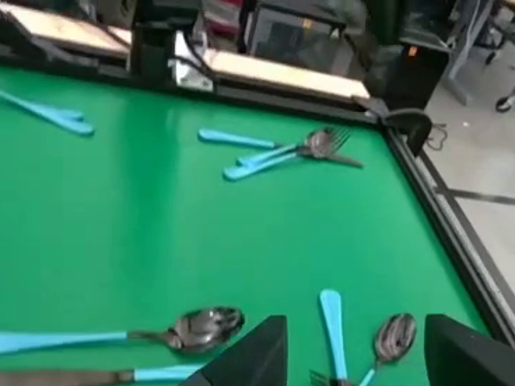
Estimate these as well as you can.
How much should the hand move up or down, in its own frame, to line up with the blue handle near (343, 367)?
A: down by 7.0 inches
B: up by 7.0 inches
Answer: A: down by 7.0 inches
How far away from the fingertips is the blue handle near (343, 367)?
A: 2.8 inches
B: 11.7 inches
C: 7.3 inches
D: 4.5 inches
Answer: B: 11.7 inches
